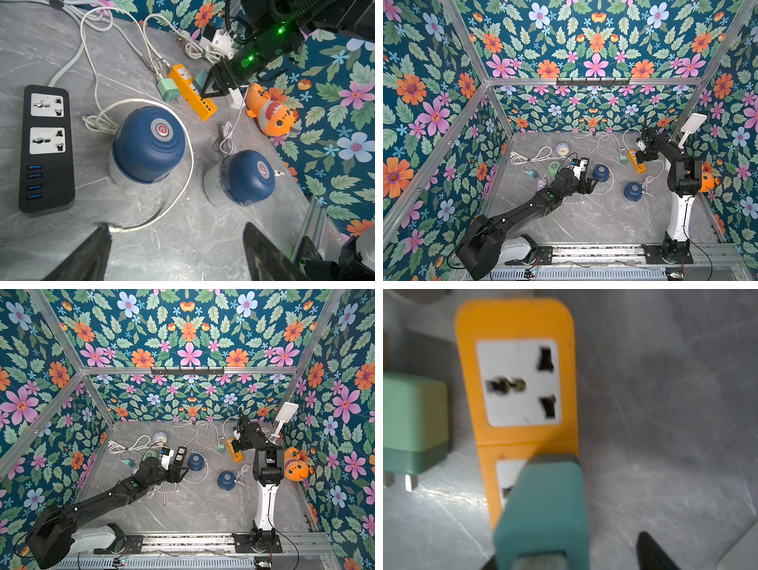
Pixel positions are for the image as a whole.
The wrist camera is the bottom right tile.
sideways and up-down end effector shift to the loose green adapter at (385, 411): Left by 93 millimeters / up by 62 millimeters.
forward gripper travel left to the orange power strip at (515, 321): 22 millimeters.
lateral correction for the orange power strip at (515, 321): Left.
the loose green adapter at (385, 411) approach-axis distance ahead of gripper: 19 millimeters.
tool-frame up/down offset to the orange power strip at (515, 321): Up by 97 millimeters.
